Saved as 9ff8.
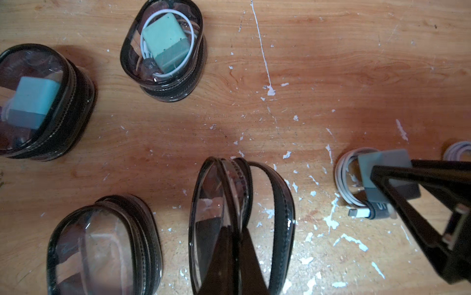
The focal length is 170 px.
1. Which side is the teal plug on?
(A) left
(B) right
A
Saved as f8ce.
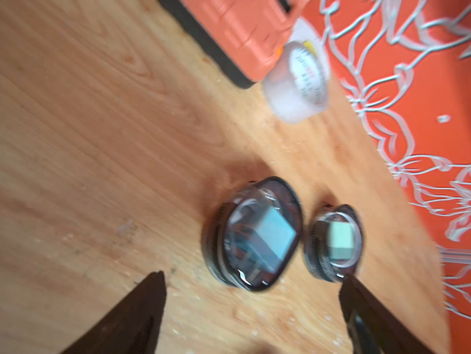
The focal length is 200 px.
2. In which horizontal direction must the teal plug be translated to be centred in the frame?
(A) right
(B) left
B
